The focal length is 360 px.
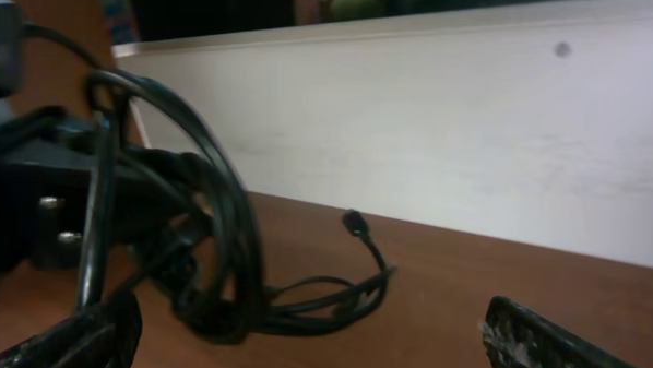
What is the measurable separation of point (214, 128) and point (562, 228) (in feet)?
2.586

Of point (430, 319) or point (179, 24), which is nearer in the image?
point (430, 319)

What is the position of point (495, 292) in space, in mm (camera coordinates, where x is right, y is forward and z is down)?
(263, 557, 169)

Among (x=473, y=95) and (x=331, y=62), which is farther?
(x=331, y=62)

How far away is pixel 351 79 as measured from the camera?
675 millimetres

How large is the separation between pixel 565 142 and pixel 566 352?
0.588 meters

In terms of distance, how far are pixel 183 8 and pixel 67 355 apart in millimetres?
968

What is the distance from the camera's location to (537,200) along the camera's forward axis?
23.94 inches

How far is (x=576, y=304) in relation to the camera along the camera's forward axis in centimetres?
52.2

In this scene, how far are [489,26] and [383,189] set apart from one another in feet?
1.144

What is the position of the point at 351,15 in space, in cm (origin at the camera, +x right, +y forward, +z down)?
(4.6, 67.2, -31.8)

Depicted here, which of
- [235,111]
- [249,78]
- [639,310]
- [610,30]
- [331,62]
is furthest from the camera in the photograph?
[235,111]

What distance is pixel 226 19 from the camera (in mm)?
812

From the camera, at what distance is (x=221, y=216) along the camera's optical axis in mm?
139

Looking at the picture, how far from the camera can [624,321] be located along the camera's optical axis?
48.9 cm

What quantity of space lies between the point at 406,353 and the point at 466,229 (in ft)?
1.014

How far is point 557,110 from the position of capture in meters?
0.537

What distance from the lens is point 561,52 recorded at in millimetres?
506

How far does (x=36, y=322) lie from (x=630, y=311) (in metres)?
0.928

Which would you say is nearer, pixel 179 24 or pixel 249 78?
pixel 249 78

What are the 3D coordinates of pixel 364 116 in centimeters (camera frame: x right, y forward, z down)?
(7.3, 69.4, -13.2)

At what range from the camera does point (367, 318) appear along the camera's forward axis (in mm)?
534

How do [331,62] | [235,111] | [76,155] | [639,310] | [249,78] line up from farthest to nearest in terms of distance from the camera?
[235,111] → [249,78] → [331,62] → [639,310] → [76,155]
